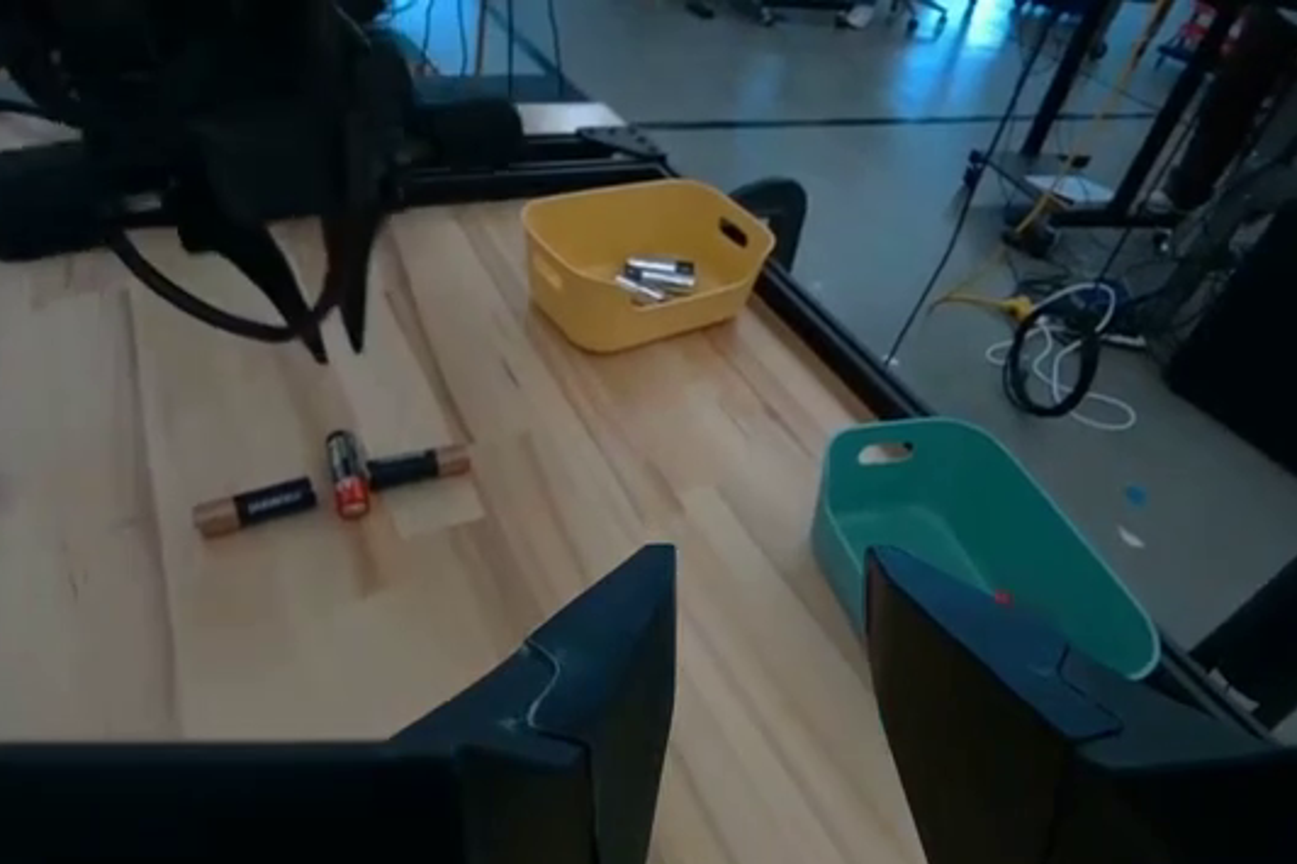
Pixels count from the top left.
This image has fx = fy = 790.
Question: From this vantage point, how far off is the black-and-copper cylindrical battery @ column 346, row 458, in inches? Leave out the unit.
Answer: 14.8

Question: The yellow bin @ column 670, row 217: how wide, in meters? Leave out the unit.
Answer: 0.163

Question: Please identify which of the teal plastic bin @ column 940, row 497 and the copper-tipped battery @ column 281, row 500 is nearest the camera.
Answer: copper-tipped battery

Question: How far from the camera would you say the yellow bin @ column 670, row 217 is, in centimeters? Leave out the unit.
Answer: 57.0

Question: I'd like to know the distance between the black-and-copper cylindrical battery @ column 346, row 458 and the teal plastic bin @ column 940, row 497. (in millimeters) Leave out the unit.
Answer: 305

